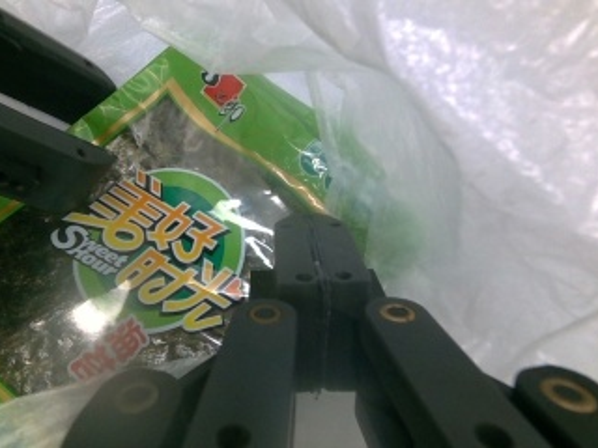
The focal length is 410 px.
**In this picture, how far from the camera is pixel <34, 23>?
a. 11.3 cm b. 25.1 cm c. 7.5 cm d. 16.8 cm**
d

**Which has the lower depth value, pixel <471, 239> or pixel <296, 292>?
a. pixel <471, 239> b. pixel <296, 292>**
b

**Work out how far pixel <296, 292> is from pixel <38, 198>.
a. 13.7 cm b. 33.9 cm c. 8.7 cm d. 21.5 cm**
c

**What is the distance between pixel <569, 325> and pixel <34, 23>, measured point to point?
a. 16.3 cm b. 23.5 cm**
b

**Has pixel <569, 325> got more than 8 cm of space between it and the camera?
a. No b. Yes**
b

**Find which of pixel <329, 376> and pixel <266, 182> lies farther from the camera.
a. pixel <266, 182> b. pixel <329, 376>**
a

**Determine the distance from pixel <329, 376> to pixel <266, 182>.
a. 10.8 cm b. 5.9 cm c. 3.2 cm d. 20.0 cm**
b

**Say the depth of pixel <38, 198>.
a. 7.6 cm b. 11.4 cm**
b

